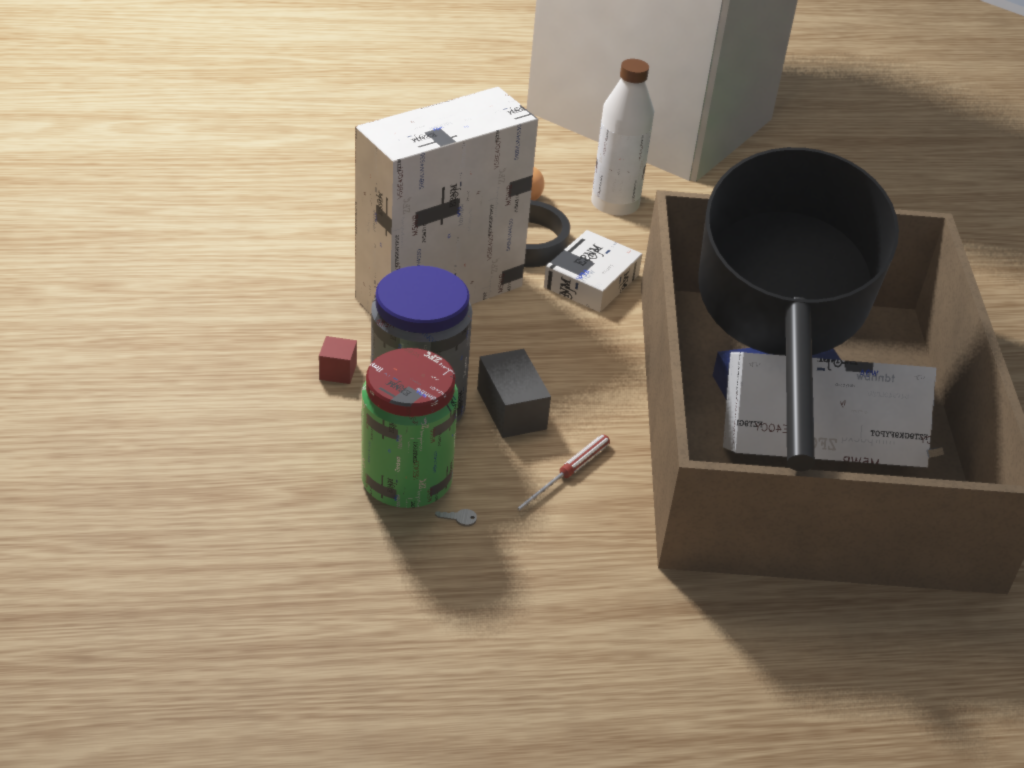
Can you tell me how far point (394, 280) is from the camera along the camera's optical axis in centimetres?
125.8

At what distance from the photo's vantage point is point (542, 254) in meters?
1.510

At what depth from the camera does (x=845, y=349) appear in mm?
1446

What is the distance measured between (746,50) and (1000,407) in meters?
0.577

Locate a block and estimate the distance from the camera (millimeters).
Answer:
(513,393), 1299 millimeters

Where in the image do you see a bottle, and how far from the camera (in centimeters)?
[624,142], 154.3 centimeters

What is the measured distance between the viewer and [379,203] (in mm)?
1335

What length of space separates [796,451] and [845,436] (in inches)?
6.34

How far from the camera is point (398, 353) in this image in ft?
3.947

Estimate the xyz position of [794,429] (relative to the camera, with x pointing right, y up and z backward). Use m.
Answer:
(0.225, -0.036, -1.132)

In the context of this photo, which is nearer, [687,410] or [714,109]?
[687,410]

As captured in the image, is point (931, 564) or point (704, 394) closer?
point (931, 564)

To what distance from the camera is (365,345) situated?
1.399 meters

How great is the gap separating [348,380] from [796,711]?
519mm

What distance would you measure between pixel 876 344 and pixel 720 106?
13.96 inches

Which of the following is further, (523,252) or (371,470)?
(523,252)

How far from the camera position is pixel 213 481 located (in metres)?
1.244

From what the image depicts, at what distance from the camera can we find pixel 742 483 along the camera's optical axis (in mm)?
1137

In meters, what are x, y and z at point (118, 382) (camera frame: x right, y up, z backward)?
(-0.369, 0.001, -1.332)
